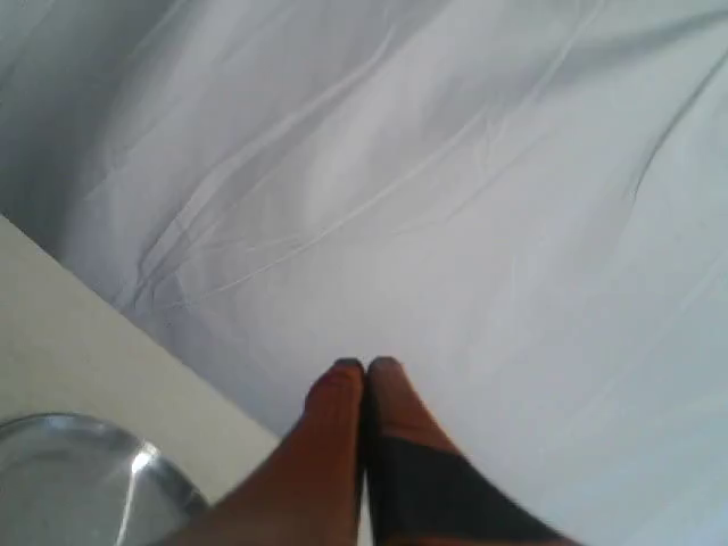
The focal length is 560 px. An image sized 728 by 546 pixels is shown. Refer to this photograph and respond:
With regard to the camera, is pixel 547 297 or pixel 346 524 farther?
pixel 547 297

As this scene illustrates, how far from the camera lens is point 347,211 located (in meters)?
0.849

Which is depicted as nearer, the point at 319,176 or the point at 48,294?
the point at 48,294

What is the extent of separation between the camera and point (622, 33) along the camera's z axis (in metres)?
0.842

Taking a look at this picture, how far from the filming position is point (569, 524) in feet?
3.321

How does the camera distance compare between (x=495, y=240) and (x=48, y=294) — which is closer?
(x=48, y=294)

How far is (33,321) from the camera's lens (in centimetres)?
54.8

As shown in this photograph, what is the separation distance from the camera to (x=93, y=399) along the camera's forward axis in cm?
54.1

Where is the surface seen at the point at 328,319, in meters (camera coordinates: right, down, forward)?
(-0.054, 0.112, 0.882)

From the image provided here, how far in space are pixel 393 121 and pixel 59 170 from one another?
470mm

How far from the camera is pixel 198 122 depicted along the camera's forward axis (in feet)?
2.600

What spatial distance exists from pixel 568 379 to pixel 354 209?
464 millimetres

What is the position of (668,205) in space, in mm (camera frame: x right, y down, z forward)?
(486, -68, 899)

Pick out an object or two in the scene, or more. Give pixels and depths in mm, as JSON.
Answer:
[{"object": "creased white cloth", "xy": [455, 171], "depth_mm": 856}]

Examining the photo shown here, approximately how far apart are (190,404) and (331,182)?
364mm

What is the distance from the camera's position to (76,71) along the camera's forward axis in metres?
0.758

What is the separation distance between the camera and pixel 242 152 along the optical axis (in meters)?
0.809

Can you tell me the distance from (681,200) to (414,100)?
1.511 feet
